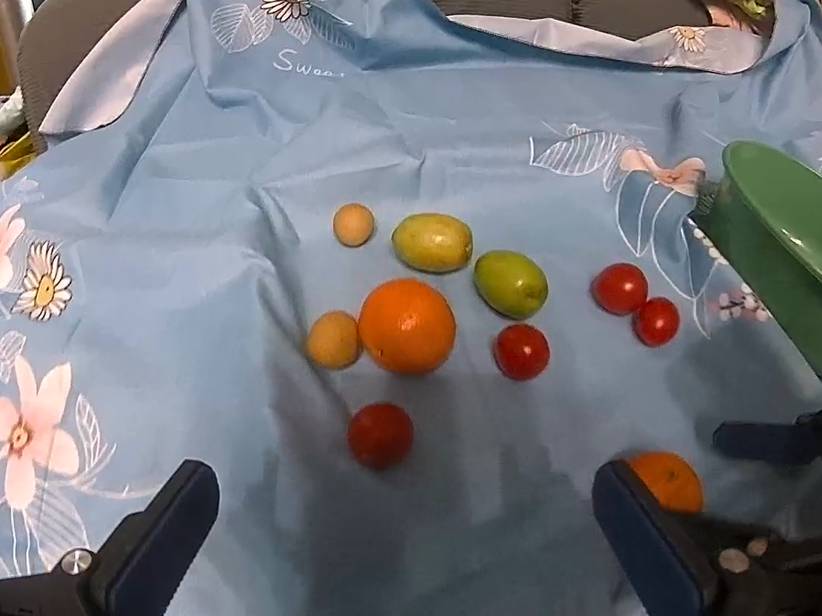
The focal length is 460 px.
Input: Before I do anything, I need to know how wide the dark red tomato near (520, 348) is.
Output: 0.027 metres
Input: So how far away from us is the bowl near (758, 211) in this picture?
Output: 0.205 metres
